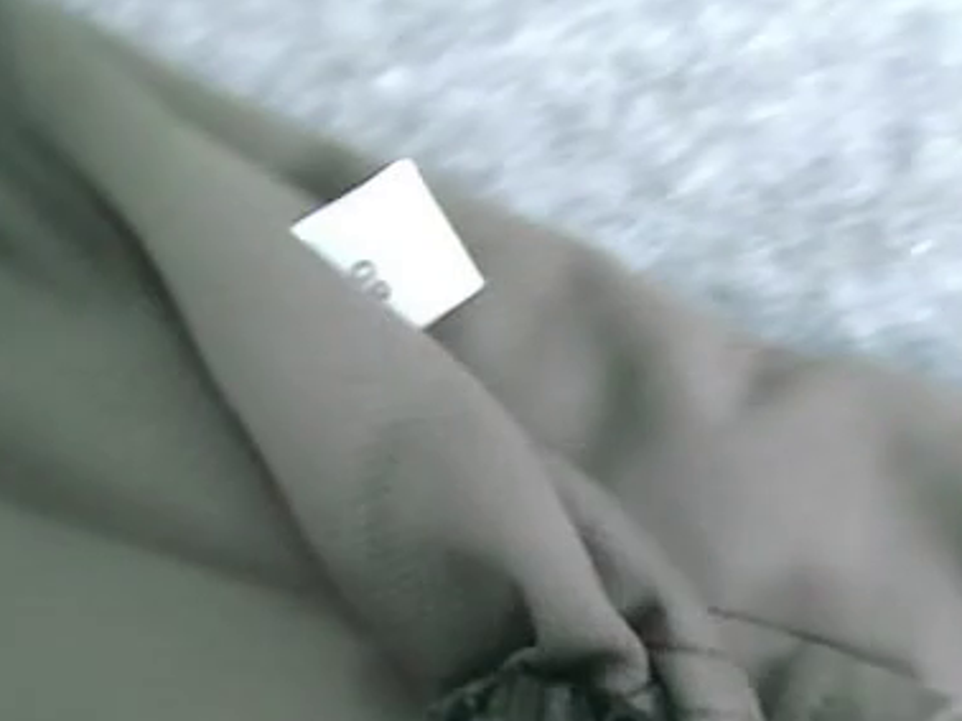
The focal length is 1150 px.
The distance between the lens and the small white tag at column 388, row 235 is 14 centimeters.
